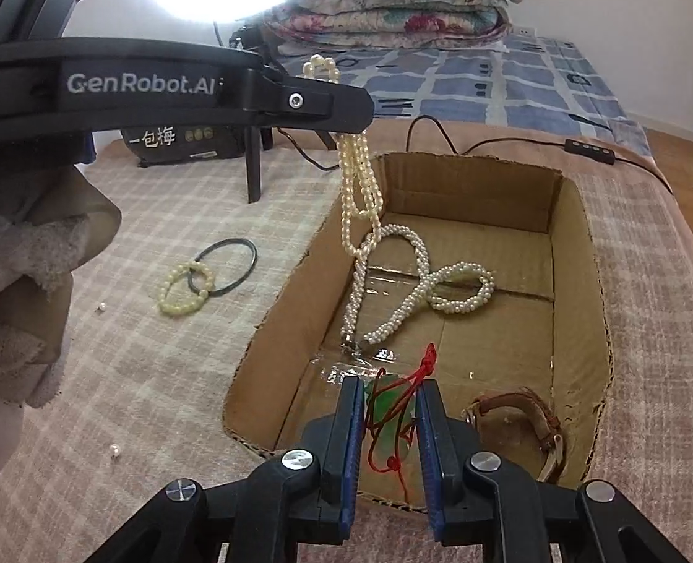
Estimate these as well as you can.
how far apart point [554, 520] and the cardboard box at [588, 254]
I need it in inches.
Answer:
7.7 inches
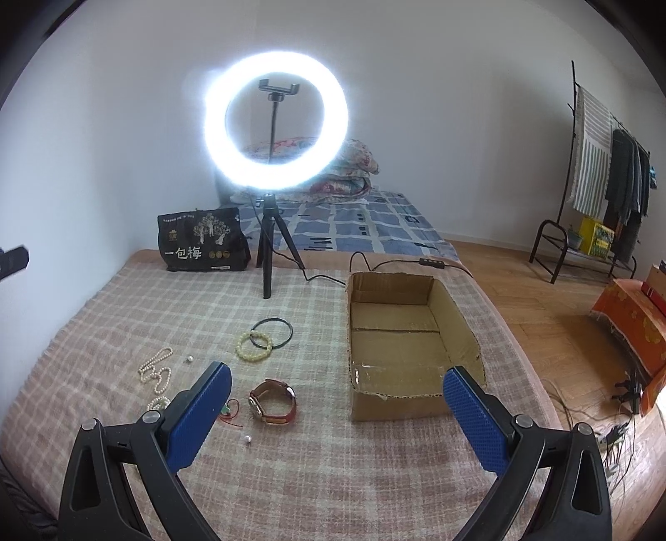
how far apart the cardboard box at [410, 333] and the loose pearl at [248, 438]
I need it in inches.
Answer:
11.8 inches
